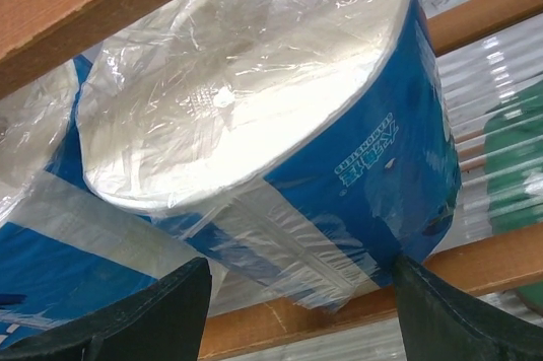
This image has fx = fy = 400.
### Is the wooden board near (48, 14) found on the right side of the jaws from the camera's view? Write 1 for yes and 0 for no.
0

### Measure the sideways offset of the blue-wrapped cylindrical paper towel roll near (263, 119) from the jaws. Reply in plain English.
About 0.6 cm left.

